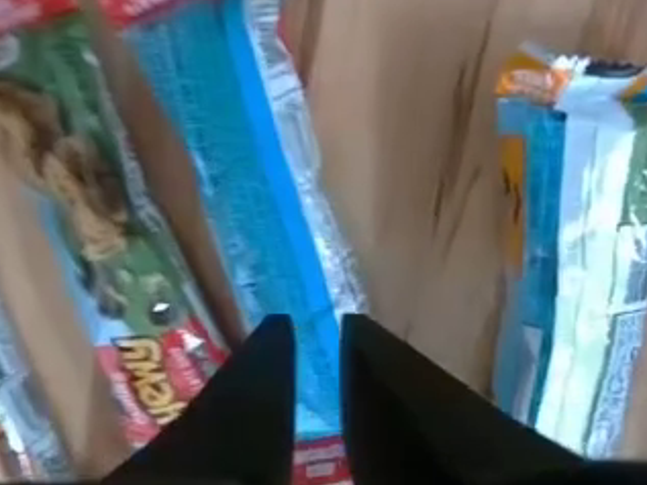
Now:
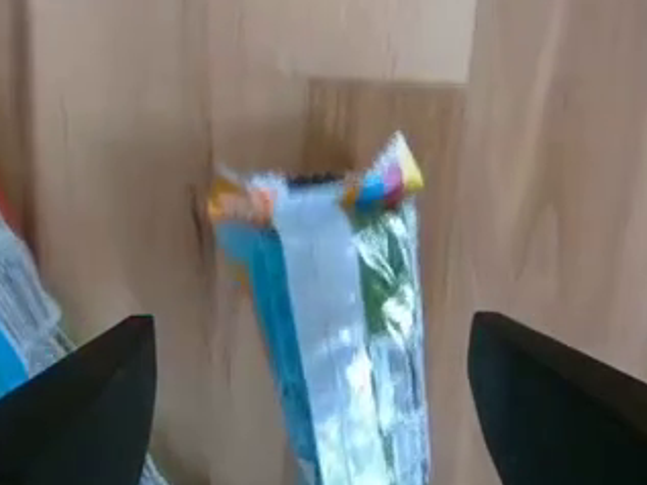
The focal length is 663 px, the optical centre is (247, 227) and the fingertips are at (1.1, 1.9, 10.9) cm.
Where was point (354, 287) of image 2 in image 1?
[622, 175]
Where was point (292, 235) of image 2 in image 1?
[578, 118]
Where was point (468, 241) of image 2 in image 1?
out of view
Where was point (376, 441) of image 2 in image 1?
[602, 323]
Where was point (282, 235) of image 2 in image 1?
[568, 117]
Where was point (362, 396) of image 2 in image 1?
[602, 276]
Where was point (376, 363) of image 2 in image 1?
[620, 248]
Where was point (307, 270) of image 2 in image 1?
[585, 151]
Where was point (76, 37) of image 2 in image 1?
out of view
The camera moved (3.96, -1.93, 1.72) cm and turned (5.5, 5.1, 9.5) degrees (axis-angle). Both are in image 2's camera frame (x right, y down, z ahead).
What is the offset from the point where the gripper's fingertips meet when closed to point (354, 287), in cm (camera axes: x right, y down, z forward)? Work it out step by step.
Match in image 1: (622, 175)
Lens distortion: small
With the camera's turn undone = (622, 175) rotated by (-5.5, -5.1, -9.5) degrees = (538, 186)
Shift in x = 538 - 354 = 184 px
Pixels from centre = 538 - 247 = 291 px
Depth = (focal length * move right - pixels from centre * move ahead) / shift = (663 * 3.96 - 291 * 1.72) / 184 = (2625.48 - 500.52) / 184 = 2124.96 / 184 = 11.5 cm
Right of the camera = (x - centre x) * depth / focal length = (354 - 247) * 11.5 / 663 = 1.9 cm
Down from the camera = (y - centre y) * depth / focal length = (287 - 227) * 11.5 / 663 = 1.0 cm
From the fingertips = (right, down, depth) - fingertips = (1.9, 1.0, 11.5) - (1.1, 1.9, 10.9) = (0.8, -0.9, 0.6) cm
Would the fingertips close on that exact spot? maybe
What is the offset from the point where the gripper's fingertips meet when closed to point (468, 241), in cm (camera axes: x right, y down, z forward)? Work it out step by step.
Match in image 1: out of view, so can't triangulate
Estimated depth: about 13.2 cm
Right of the camera = (x - centre x) * depth / focal length = (468 - 247) * 13.2 / 663 = 4.4 cm
Down from the camera = (y - centre y) * depth / focal length = (241 - 227) * 13.2 / 663 = 0.3 cm
From the fingertips = (right, down, depth) - fingertips = (4.4, 0.3, 13.2) - (1.1, 1.9, 10.9) = (3.3, -1.6, 2.3) cm
Would the fingertips close on that exact spot? no
